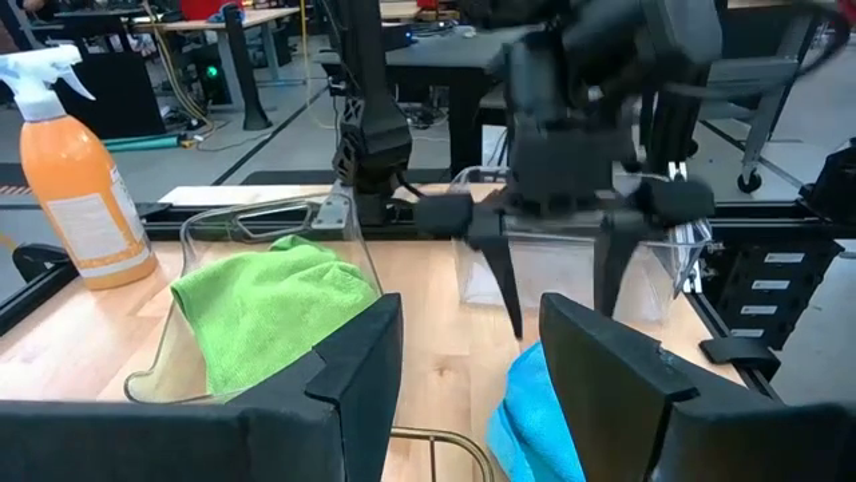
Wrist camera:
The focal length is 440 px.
Is the robot's gripper left of the green towel at <269, 300> in this frame?
Nope
State whether the blue towel at <530, 442> appears to the right or left of the fingertips in the image.
right
Does a forward translation of 6 inches leave the gripper's fingertips short of the point level with the green towel at <269, 300>?
Yep
If the gripper were moved 9 inches forward, would its fingertips pass beyond the blue towel at <530, 442>?
Yep
Gripper should approach the blue towel at <530, 442>. Up or down in the image?
down
Considering only the image's vertical axis, to reach the blue towel at <530, 442>, which way does the green towel at <269, 300> need to move?
down
